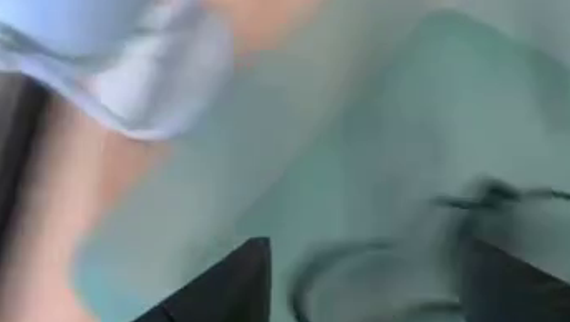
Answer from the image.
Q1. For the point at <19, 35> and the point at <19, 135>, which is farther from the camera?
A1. My answer is the point at <19, 135>.

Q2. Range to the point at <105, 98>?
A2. I'd estimate 34.7 cm.

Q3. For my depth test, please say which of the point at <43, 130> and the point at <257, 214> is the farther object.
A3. The point at <43, 130> is the farther one.

